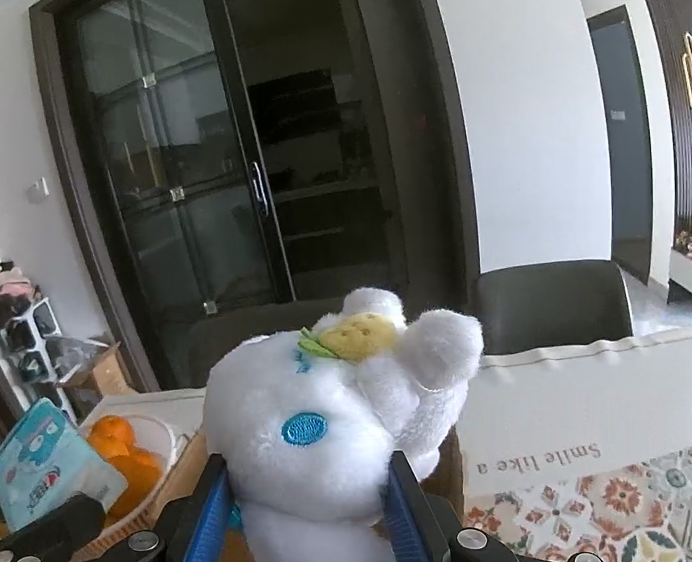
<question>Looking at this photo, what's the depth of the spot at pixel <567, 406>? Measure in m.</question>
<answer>0.50 m</answer>
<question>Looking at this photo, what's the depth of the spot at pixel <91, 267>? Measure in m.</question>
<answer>1.50 m</answer>
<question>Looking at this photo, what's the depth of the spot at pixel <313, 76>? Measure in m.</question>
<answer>1.50 m</answer>
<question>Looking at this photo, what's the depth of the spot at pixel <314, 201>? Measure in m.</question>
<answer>1.75 m</answer>
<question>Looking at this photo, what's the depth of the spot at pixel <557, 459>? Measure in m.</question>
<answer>0.42 m</answer>
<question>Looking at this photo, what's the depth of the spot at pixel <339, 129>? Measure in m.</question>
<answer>1.57 m</answer>
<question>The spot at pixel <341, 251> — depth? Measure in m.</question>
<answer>1.85 m</answer>
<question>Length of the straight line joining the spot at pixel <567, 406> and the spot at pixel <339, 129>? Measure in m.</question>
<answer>1.37 m</answer>
